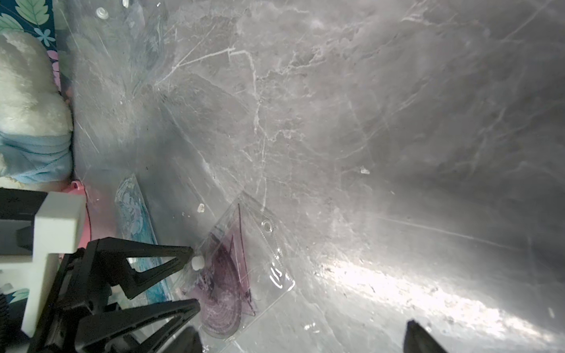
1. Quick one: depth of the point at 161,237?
Roughly 33.1 centimetres from the viewpoint.
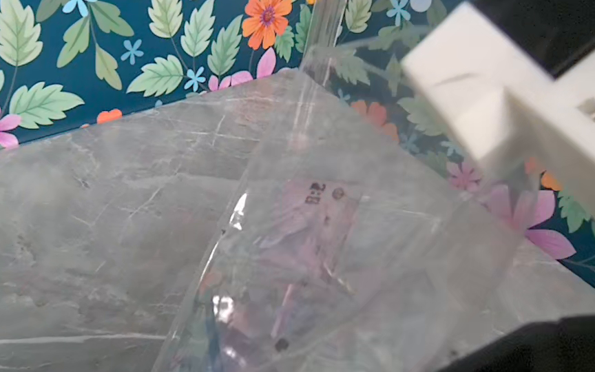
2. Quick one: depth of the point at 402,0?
Roughly 64.2 centimetres from the viewpoint.
